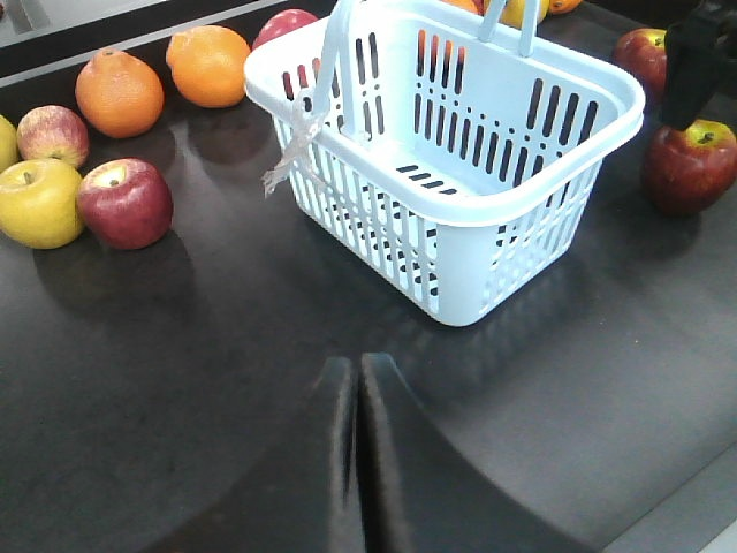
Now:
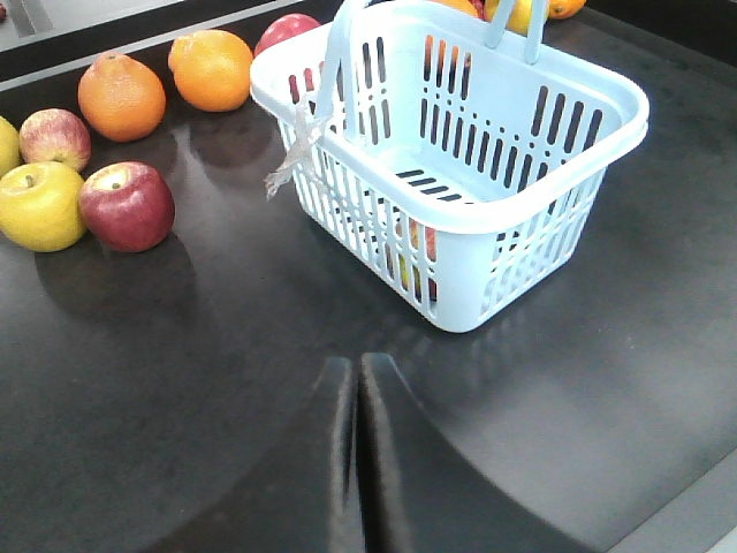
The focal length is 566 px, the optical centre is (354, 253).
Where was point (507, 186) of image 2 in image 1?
[502, 179]
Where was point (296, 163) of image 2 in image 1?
[293, 160]
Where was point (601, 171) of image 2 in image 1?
[598, 162]
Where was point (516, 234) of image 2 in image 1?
[516, 226]
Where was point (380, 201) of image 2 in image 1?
[380, 196]
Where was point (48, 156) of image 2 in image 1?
[47, 153]
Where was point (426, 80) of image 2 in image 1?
[419, 75]
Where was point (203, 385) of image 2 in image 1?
[202, 381]
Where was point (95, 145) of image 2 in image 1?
[93, 142]
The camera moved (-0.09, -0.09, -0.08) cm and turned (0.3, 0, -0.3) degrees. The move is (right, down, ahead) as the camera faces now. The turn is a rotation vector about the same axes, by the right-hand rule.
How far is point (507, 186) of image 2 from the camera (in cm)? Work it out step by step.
In image 1: (502, 179)
Lens distortion: small
Without the rotation = (502, 179) rotated by (-0.3, 0, 0.3) degrees = (502, 183)
Parallax in x = 502 - 507 = -5 px, too small to triangulate
Depth ≈ 53.6 cm
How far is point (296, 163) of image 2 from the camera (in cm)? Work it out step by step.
In image 1: (293, 160)
Lens distortion: small
Without the rotation = (293, 160) rotated by (-0.3, 0, 0.3) degrees = (294, 163)
Parallax in x = 294 - 296 = -2 px, too small to triangulate
Depth ≈ 40.1 cm
